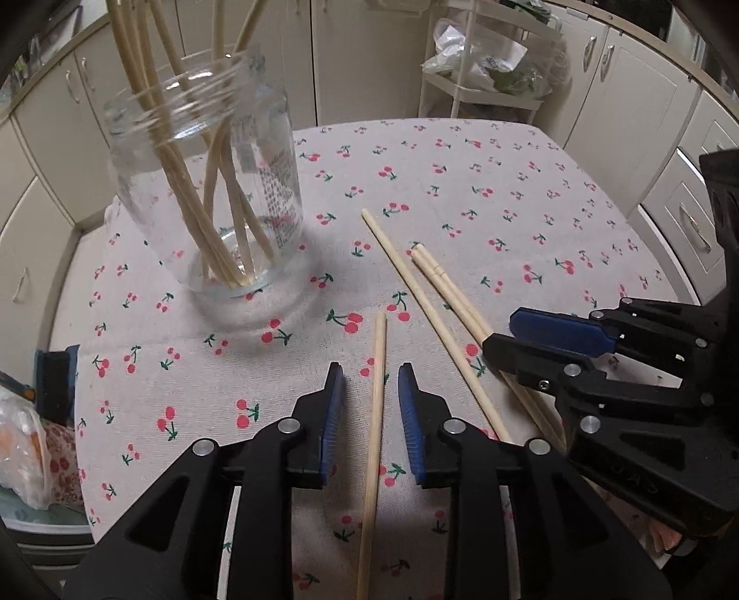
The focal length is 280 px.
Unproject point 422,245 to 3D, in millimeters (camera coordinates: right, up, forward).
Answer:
(33, 33, 168)

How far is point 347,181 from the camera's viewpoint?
0.198m

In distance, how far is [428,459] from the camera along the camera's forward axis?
2.68 inches

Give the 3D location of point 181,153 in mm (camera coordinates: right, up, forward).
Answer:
(-60, 47, 67)

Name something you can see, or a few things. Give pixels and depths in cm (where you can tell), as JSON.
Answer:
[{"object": "cherry-print tablecloth", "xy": [462, 185], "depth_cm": 20.3}, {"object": "white shelf rack", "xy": [499, 97], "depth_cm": 59.7}, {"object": "plastic bag", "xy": [19, 439]}, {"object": "glass jar", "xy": [208, 185]}]

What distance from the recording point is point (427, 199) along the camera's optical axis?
0.627 feet

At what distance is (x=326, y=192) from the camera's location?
191 millimetres

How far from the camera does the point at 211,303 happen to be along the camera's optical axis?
5.60 inches

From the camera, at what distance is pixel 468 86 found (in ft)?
1.858

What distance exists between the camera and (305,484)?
2.51 inches

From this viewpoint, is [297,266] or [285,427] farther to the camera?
[297,266]

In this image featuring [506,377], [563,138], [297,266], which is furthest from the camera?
[563,138]

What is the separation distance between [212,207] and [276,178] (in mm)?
30

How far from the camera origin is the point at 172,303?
140mm

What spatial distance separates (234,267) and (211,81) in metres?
0.086

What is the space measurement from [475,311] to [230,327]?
5.13 inches

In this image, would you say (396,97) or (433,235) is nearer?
(433,235)

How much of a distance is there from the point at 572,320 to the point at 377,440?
0.108m
